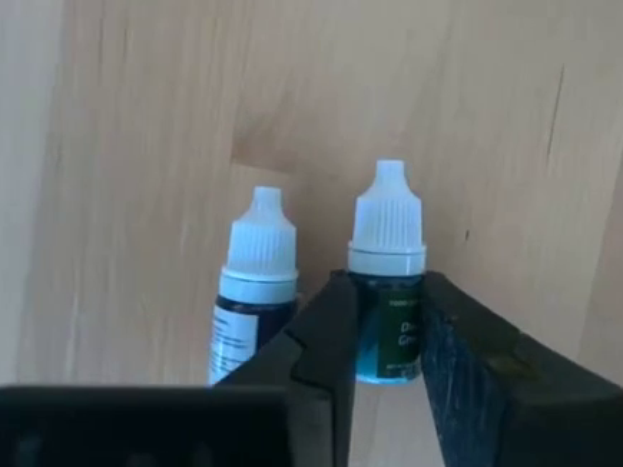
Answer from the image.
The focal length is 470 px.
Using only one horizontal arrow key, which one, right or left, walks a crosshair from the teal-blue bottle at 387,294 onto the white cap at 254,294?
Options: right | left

left

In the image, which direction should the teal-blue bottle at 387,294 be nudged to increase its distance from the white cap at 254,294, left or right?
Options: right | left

right

